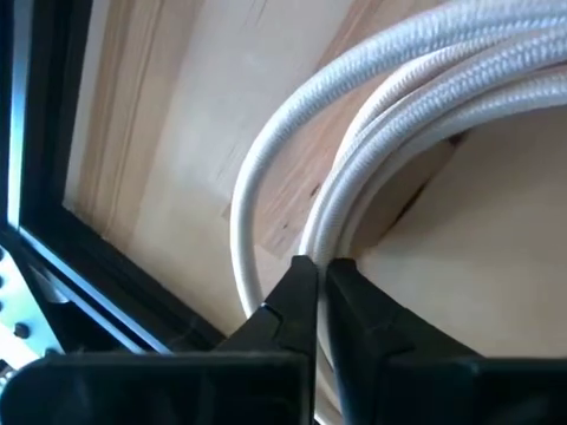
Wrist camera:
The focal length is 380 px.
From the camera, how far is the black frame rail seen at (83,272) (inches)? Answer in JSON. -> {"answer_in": 5.6}
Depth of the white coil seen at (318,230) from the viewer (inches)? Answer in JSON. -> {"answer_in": 4.0}
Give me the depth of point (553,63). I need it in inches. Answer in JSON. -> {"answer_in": 2.9}
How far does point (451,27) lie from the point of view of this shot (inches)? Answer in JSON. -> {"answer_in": 2.8}
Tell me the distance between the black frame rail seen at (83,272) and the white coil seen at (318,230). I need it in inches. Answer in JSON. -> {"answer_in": 3.7}
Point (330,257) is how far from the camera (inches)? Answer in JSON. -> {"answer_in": 4.1}
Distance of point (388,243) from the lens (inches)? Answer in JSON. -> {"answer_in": 4.0}
